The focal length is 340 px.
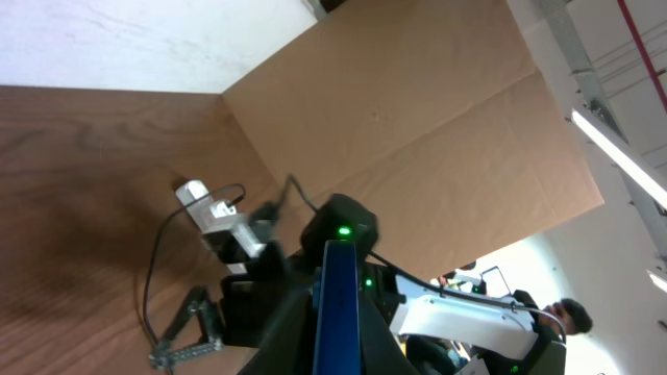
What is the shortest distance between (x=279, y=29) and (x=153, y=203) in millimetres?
499

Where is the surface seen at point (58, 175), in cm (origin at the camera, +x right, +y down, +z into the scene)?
(-35.8, -1.6, 43.2)

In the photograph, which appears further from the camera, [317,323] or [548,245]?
[548,245]

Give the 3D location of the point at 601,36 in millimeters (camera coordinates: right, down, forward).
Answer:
(1980, -1126, 2496)

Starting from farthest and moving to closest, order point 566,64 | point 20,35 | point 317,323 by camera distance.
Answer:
point 566,64 > point 20,35 > point 317,323

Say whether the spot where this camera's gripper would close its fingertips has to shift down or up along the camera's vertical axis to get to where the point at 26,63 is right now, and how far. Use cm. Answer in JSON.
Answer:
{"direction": "up", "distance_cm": 18.9}

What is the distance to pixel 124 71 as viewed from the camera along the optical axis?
570 mm

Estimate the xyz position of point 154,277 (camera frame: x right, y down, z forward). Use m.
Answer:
(-0.261, 0.129, 0.484)

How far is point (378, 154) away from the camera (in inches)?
37.59

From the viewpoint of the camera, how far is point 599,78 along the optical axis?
2577 millimetres

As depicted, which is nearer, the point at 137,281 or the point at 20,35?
the point at 20,35

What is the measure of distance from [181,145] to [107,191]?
0.782 ft

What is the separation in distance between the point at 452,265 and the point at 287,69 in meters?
0.74

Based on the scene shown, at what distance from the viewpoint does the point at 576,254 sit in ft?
11.06

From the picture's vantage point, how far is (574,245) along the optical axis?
335.2 centimetres

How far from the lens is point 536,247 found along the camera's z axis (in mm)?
3414

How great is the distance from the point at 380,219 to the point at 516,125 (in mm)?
440

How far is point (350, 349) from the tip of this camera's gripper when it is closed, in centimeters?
3.3

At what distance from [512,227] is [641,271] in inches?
139.00

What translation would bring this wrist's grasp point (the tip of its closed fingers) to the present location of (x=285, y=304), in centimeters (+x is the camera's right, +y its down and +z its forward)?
(-4.2, 6.5, 18.9)

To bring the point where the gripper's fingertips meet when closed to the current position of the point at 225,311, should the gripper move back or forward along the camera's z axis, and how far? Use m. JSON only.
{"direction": "forward", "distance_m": 0.246}

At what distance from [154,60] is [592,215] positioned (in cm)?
390.9

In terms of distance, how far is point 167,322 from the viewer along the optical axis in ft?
1.53

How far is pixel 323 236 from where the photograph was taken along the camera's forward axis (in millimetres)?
358

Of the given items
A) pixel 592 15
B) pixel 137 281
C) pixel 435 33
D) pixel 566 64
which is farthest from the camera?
pixel 566 64

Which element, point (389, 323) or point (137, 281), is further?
point (137, 281)

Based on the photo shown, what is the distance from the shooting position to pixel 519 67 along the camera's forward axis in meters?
0.83
